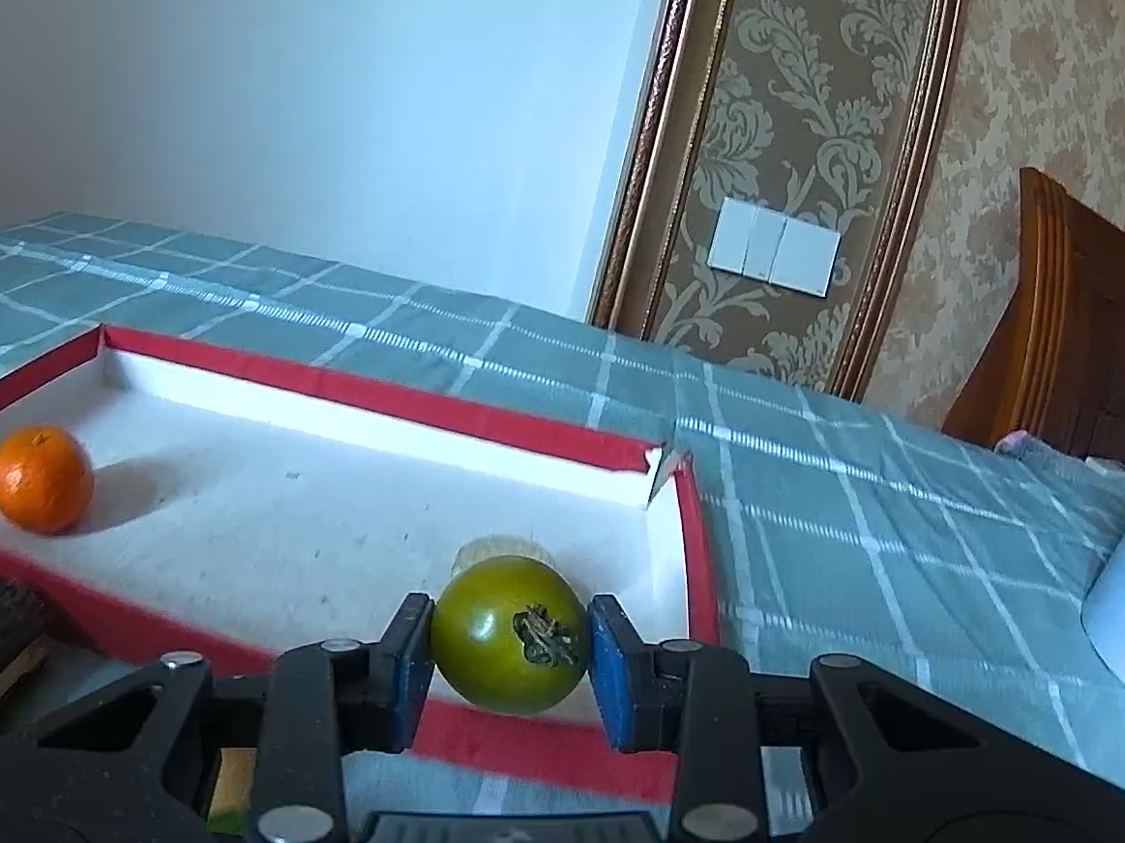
### After the green tomato at (508, 625) and the orange at (41, 469) trade places, the green tomato at (508, 625) ends up on which side of where it started in the image, left or right?
left

### Two claims: the orange at (41, 469) is to the left of the green tomato at (508, 625), or the orange at (41, 469) is to the right of the green tomato at (508, 625), from the camera's view. Which direction appears in the true claim: right or left?
left

### Reading the image line by line, starting at the top like a page of text, which of the green tomato at (508, 625) or the orange at (41, 469) comes earlier?
the orange

